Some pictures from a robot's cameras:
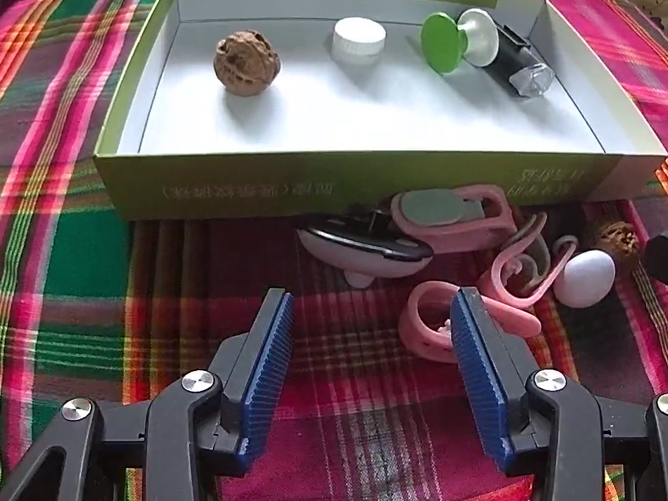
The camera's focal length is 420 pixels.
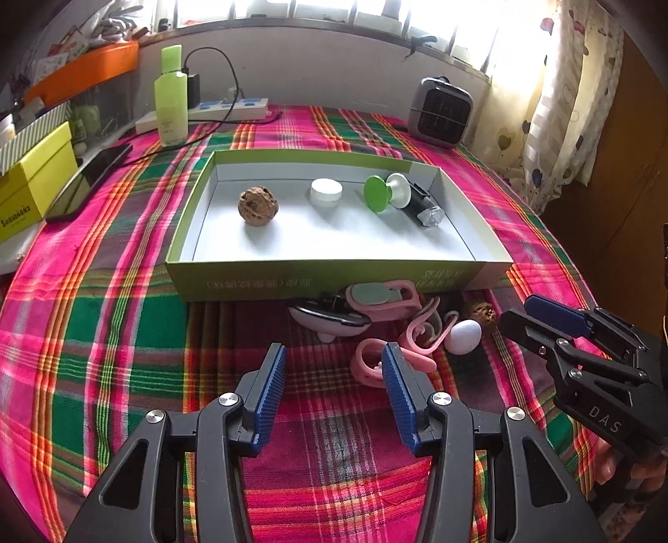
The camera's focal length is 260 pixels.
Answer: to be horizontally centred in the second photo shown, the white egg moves left.
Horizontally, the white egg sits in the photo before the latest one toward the right.
